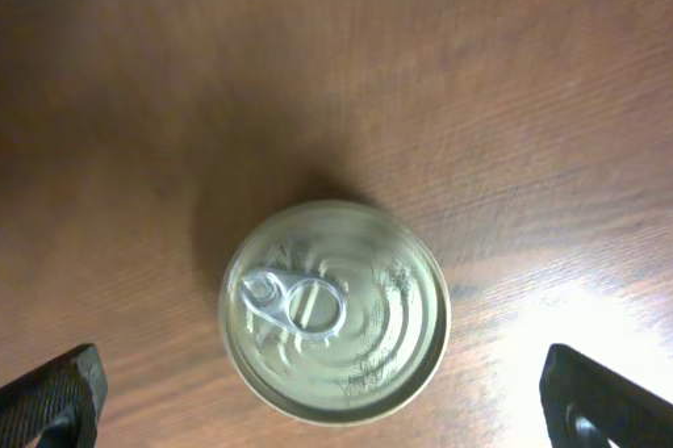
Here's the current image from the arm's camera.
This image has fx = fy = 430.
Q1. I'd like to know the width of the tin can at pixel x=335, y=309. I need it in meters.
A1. 0.079

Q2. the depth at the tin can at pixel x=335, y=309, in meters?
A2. 0.147

